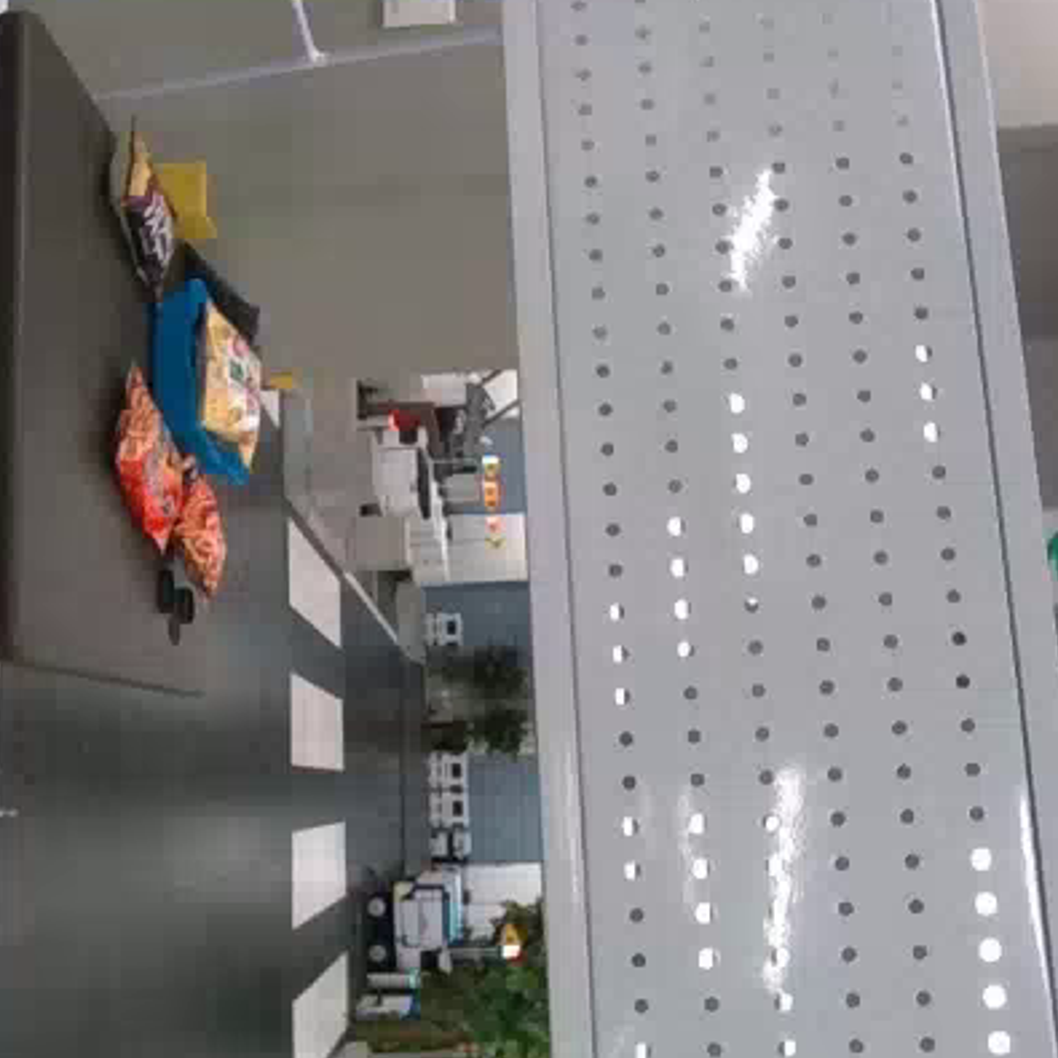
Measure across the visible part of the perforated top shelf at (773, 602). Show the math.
Real size ≈ 18.7 cm
Edges: (535, 615), (1046, 589)
Apparent size = √((1046 - 535)² + (615 - 589)²) = 512 px
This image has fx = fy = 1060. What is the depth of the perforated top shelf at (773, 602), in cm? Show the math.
Distance = focal length × real size / apparent size = 1060 × 18.7 / 512 = 38.7 cm
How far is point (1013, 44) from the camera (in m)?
1.579
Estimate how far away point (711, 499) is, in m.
0.401
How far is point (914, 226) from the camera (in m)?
0.411
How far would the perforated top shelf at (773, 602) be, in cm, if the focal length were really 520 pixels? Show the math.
Distance = focal length × real size / apparent size = 520 × 18.7 / 512 = 19.0 cm
